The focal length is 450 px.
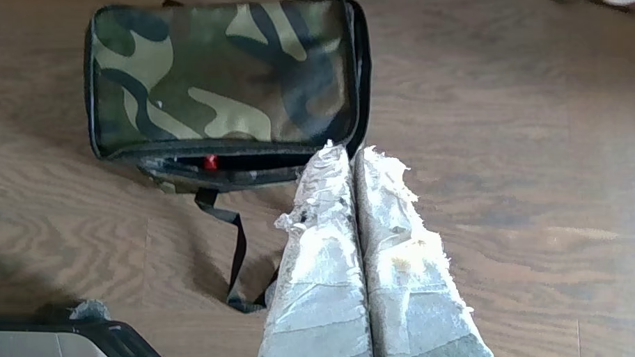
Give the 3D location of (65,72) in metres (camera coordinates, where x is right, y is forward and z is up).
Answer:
(-0.402, 0.715, 0.170)

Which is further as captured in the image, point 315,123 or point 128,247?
point 128,247

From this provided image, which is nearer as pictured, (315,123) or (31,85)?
(315,123)

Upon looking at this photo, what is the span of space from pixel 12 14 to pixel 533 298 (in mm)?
924

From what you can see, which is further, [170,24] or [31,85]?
[31,85]

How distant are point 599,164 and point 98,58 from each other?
0.697m

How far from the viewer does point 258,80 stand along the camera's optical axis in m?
0.519

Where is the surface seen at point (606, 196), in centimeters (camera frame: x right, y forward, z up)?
(42.1, 65.8, -2.7)

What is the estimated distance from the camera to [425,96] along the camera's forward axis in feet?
2.269

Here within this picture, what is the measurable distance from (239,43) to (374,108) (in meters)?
0.243

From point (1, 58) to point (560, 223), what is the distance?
90.4cm

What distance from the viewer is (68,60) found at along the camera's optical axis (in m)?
0.718

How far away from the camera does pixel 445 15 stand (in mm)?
715

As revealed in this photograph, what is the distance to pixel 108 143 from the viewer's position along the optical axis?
1.687ft

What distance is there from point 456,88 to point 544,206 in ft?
0.712

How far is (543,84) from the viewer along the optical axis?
2.263 ft

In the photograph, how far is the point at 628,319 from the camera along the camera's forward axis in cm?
63.0

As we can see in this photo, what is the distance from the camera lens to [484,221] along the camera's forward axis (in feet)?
2.147

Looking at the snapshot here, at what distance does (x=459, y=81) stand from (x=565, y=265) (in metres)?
0.310

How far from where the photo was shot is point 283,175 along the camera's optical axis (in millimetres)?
514

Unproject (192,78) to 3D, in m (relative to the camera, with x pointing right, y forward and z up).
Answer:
(-0.145, 0.521, 0.115)
